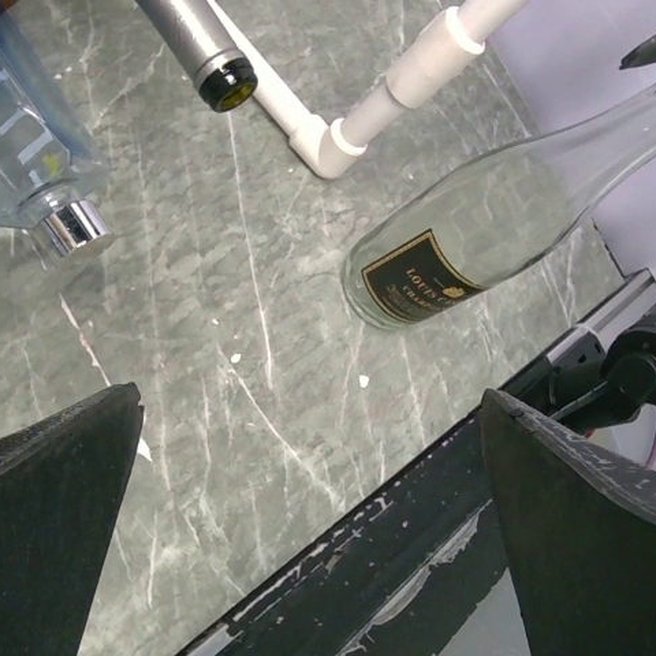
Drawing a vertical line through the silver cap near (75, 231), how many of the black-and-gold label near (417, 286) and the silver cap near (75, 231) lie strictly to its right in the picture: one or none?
One

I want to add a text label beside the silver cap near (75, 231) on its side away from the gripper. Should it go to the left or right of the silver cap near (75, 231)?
Left

